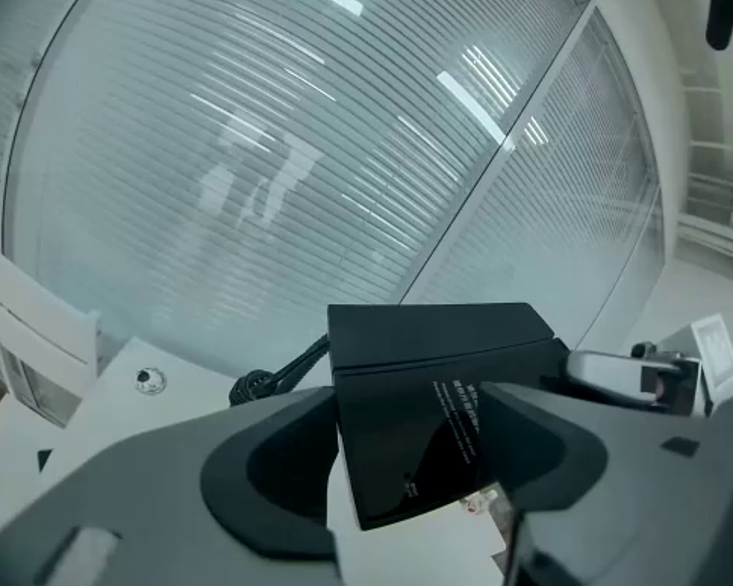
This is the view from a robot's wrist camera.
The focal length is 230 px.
<question>Say which is nearer to the lens: the spot at (276, 88) or the spot at (521, 137).</question>
<answer>the spot at (276, 88)</answer>
<question>What's the range from the camera to the spot at (421, 395)? Use cm.</question>
<answer>about 10.4 cm</answer>
<question>Does the spot at (476, 430) sit beyond the 22 cm mark from the camera? (yes/no)</question>
<answer>no</answer>
<question>How far is the spot at (339, 370) from where the picture was taken? Use cm.</question>
<answer>about 11.1 cm</answer>
<question>how far away is the spot at (471, 99) from the camera in this shot
Use cm.</question>
<answer>about 38.5 cm</answer>
<question>Camera distance of the spot at (518, 81)? Use cm.</question>
<answer>about 36.6 cm</answer>
<question>From the spot at (421, 395), how far is the spot at (476, 430)? Use cm.</question>
<answer>about 3.3 cm</answer>
